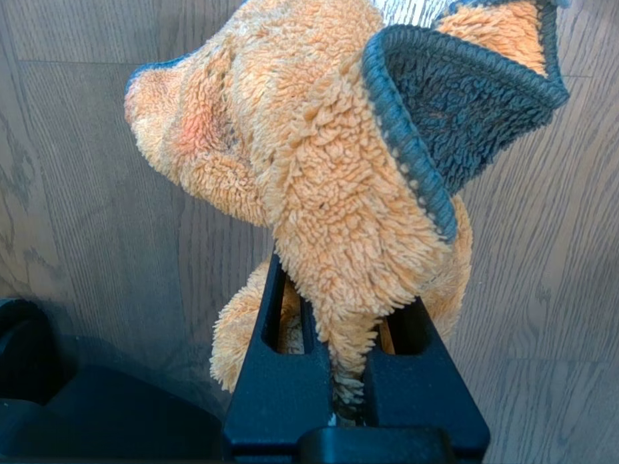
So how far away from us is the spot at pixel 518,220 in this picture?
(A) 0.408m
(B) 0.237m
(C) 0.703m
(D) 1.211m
A
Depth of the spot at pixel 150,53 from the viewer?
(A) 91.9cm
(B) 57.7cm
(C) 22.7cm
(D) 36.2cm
D
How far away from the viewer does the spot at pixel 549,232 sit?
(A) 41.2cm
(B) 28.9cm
A
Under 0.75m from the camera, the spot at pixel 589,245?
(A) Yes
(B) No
A
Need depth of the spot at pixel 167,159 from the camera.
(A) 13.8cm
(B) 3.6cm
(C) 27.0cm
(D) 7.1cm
A
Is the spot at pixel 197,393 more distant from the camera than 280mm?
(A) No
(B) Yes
B
